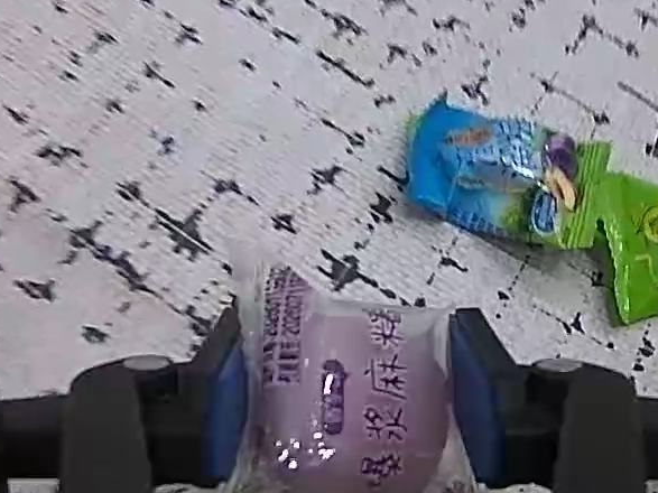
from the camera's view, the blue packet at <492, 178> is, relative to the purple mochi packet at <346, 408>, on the right.
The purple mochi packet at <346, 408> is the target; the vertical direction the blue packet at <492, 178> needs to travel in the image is down.
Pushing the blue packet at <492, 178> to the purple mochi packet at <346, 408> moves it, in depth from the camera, closer
